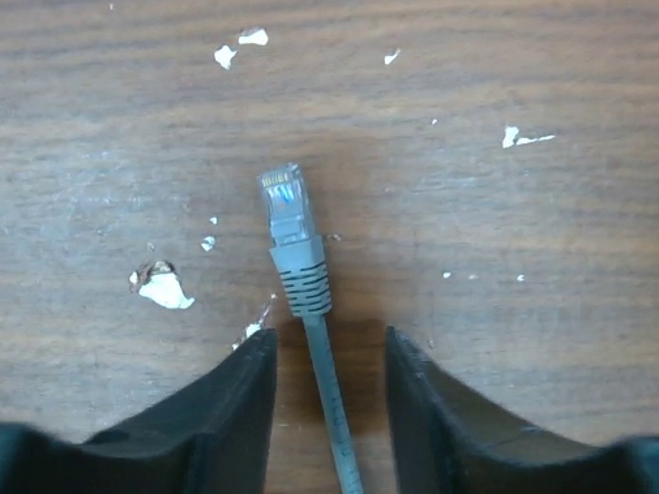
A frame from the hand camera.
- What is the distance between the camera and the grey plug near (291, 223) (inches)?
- 5.7 in
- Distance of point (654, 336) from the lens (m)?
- 0.159 m
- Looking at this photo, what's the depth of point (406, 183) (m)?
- 0.155 m
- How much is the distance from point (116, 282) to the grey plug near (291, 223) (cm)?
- 5.8 cm
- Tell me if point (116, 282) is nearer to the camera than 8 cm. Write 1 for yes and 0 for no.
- 0
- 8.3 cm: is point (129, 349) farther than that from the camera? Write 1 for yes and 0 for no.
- 1
